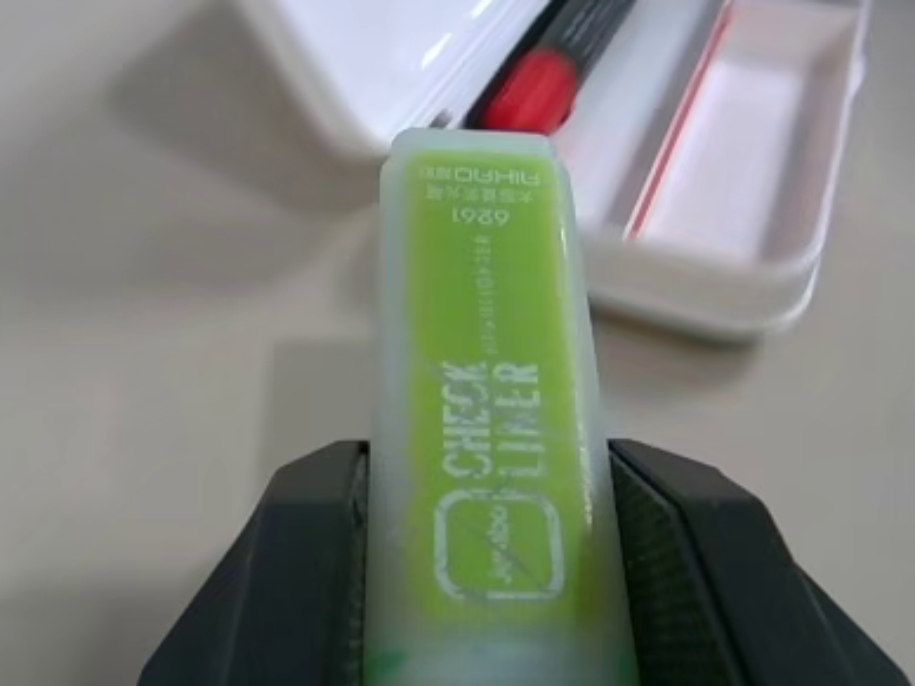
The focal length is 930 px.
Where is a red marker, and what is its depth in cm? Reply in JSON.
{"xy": [536, 97], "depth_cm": 22.3}
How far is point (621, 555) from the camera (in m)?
0.09
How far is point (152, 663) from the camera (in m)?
0.07
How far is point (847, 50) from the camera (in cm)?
25.5
